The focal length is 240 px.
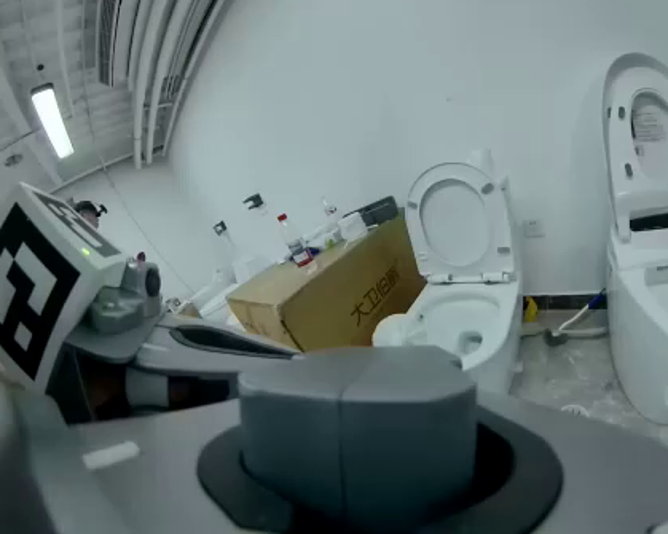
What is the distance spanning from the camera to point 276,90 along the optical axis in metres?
1.328

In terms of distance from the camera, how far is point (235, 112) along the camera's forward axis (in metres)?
1.718

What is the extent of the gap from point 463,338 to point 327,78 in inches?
54.41

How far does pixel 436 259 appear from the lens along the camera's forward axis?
819 millimetres

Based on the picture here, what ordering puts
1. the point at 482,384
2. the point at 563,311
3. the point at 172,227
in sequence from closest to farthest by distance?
the point at 482,384
the point at 563,311
the point at 172,227

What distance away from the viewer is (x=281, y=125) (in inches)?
57.14

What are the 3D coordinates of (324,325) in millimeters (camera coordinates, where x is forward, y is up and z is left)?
(810, -200, 35)

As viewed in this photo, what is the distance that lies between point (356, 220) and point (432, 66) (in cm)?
71.4

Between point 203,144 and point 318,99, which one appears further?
point 203,144

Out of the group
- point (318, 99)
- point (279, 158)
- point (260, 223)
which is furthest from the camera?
point (260, 223)

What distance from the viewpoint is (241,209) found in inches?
94.26

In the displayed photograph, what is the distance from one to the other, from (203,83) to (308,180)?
1.567 metres

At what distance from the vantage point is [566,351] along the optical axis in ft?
2.157

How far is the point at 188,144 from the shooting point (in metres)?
2.578

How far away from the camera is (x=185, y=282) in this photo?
358.1 cm

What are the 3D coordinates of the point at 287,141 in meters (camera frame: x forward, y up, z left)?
(1.482, 0.814, 0.319)

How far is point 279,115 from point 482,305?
5.175ft

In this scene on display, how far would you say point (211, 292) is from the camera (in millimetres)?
3055

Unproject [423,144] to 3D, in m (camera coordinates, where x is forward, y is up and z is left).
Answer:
(0.934, 0.543, -0.375)

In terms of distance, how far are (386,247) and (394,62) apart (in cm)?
81.7

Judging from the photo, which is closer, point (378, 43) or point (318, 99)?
point (378, 43)

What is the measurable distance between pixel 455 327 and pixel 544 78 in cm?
97.3

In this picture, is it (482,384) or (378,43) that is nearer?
(482,384)
